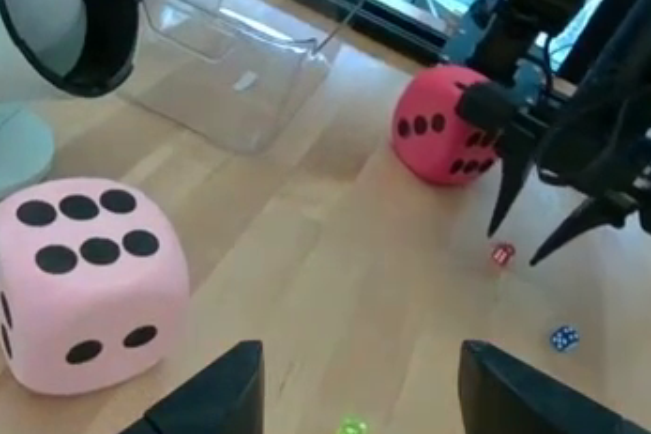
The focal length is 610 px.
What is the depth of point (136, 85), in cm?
58.8
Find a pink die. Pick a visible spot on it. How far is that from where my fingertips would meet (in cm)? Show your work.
Where the fingertips would meet: at (356, 369), depth ≈ 11.0 cm
Pink die: at (83, 262), depth ≈ 29.2 cm
Ahead = object depth - fingertip depth = 29.2 - 11.0 = 18.2 cm
Right of the fingertips ≈ -11.4 cm
Down from the fingertips ≈ -2.0 cm
Total distance = sqrt(ahead^2 + right^2 + down^2) = sqrt(18.2^2 + (-11.4)^2 + (-2.0)^2) = 21.6 cm
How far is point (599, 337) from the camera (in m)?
0.559
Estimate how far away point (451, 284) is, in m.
0.537
